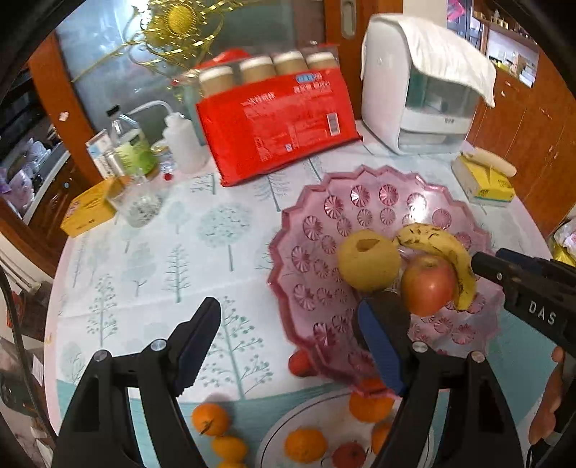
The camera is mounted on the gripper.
Question: Find the depth of the red apple at pixel column 426, row 286. Report lengths in centimeters. Answer in a sentence.
Answer: The red apple at pixel column 426, row 286 sits about 19 cm away.

Question: how far is the spot at pixel column 333, row 300 from the dark avocado at pixel column 392, row 306 in real life
Report lengths in centimeters. Answer in a sentence.
Answer: It comes to 7 cm.

Question: distance from camera to the dark avocado at pixel column 392, row 306 (centimeters)? Tell me briefly.
Answer: 17 cm or so.

Question: How far from the yellow pear at pixel column 369, row 261 is the red cup pack at pixel column 273, row 122 (centimeters)? Tell me briefly.
Answer: About 26 cm, straight-line.

Question: distance camera the pink scalloped fruit bowl at pixel column 363, row 194
Report lengths in centimeters. Tell me briefly.
Answer: 28 cm from the camera.

Question: What's the distance from my viewpoint to the white plate at pixel column 288, row 425 (centimeters)? Tell me briefly.
Answer: Roughly 18 cm from the viewpoint.

